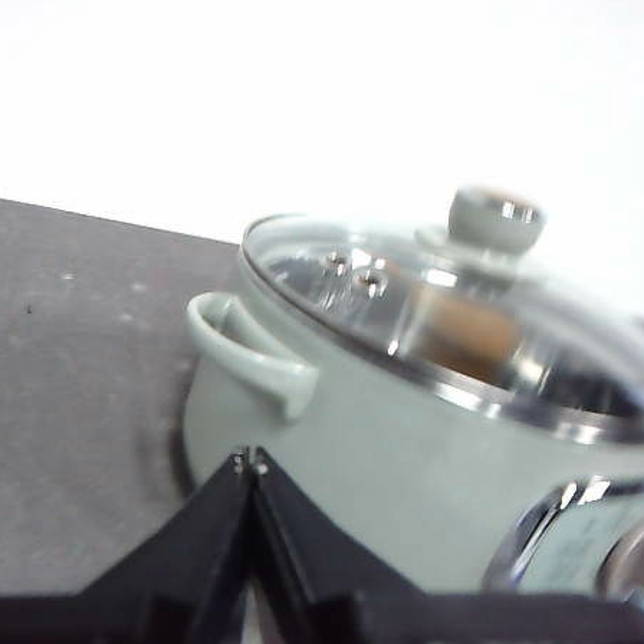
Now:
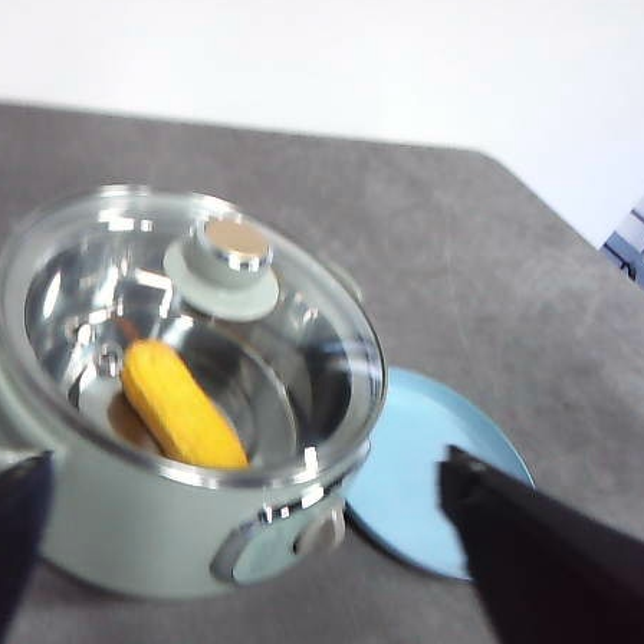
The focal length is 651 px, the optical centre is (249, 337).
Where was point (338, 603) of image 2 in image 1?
out of view
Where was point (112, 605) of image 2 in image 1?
out of view
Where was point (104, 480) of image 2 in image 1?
[362, 408]
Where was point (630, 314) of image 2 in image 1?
out of view
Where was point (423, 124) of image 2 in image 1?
[624, 291]
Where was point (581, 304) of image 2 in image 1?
out of view
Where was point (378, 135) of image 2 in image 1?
[575, 300]
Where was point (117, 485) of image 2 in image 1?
[378, 414]
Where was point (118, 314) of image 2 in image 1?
hidden
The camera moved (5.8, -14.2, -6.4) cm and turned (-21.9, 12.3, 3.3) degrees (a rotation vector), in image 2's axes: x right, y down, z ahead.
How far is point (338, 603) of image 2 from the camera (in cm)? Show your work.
In image 1: out of view, so can't triangulate
Depth by eye ≈ 44.6 cm
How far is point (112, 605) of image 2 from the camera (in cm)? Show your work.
In image 1: out of view, so can't triangulate
Depth by eye ≈ 39.3 cm
